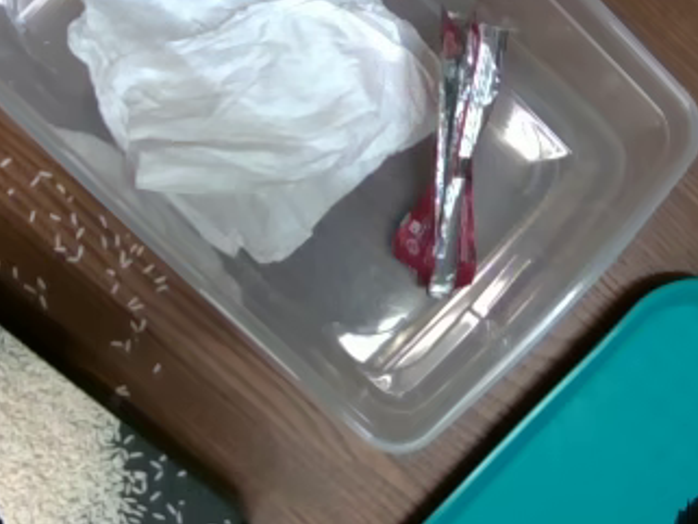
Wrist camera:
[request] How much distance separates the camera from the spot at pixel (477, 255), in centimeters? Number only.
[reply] 37.4
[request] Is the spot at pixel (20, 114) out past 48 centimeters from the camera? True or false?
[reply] False
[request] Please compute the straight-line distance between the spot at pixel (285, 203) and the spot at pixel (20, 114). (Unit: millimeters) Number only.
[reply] 124
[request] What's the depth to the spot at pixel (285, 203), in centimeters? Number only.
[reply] 34.0
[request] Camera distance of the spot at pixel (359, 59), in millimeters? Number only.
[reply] 332
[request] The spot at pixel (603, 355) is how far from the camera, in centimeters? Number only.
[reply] 37.7
